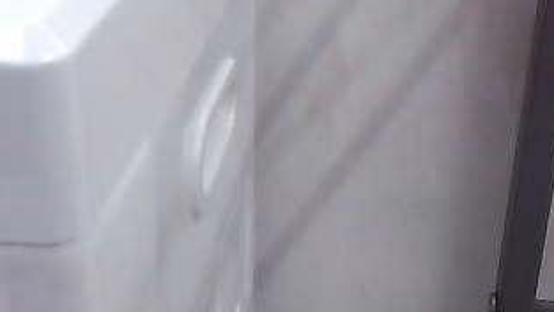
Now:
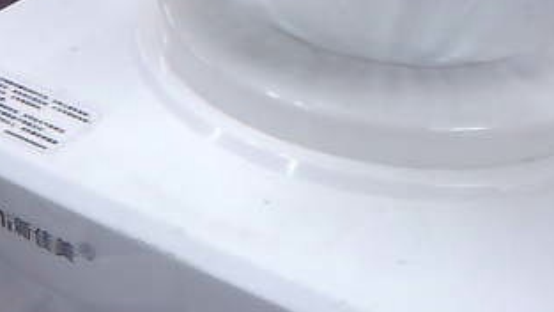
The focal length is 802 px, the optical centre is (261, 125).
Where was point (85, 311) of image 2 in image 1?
out of view
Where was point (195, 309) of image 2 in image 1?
out of view
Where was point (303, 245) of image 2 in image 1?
out of view
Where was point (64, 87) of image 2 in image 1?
out of view
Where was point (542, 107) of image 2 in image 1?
out of view
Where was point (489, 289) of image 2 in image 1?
out of view
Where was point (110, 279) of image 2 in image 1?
out of view
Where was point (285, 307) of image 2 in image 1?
out of view
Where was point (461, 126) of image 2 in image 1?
out of view
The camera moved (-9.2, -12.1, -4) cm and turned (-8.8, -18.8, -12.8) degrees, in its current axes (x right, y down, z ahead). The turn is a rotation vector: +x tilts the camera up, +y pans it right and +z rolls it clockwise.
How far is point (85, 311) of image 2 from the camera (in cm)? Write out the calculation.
Same point in image 1: out of view, so can't triangulate
Estimated depth ≈ 27.7 cm
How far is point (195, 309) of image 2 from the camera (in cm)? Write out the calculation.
Same point in image 1: out of view, so can't triangulate
Estimated depth ≈ 24.5 cm
